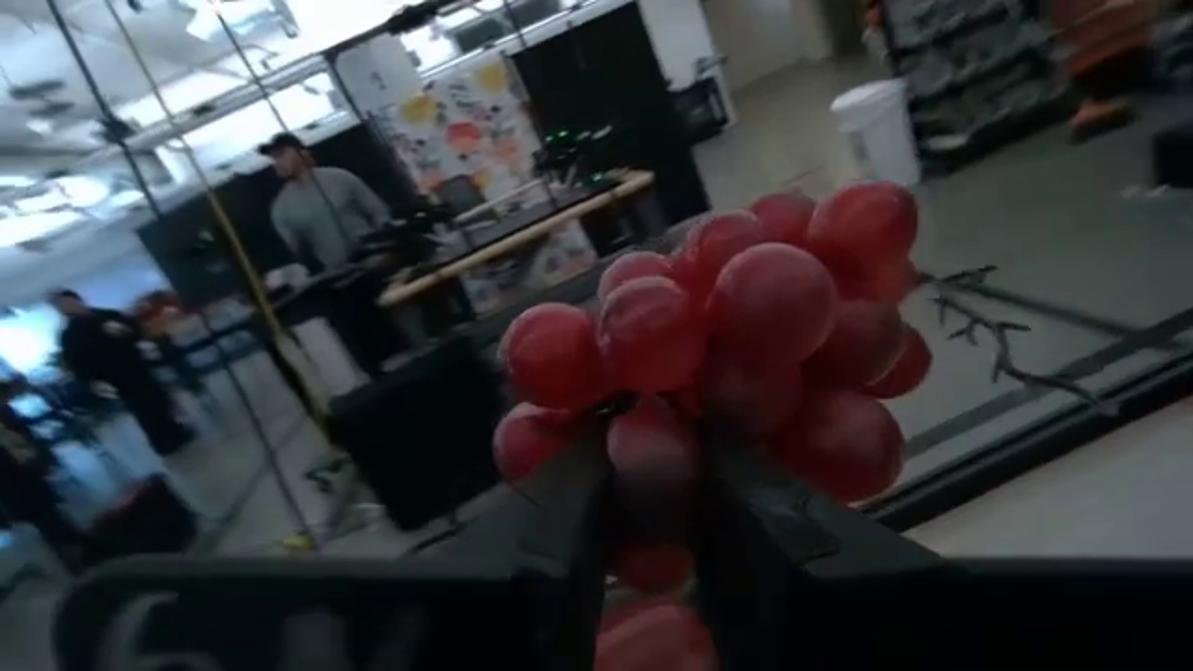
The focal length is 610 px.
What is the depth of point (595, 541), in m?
0.067
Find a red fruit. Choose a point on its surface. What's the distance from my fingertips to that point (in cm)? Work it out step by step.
Where the fingertips would meet: pixel (656, 446), depth ~ 11.0 cm
Red fruit: pixel (653, 323), depth ~ 9.5 cm
Forward = object depth - fingertip depth = 9.5 - 11.0 = -1.5 cm
Right of the fingertips ~ -0.2 cm
Down from the fingertips ~ -2.2 cm
Straight-line distance = sqrt(forward**2 + right**2 + down**2) = sqrt((-1.5)**2 + (-0.2)**2 + (-2.2)**2) = 2.7 cm
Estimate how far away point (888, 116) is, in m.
3.517
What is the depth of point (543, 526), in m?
0.065
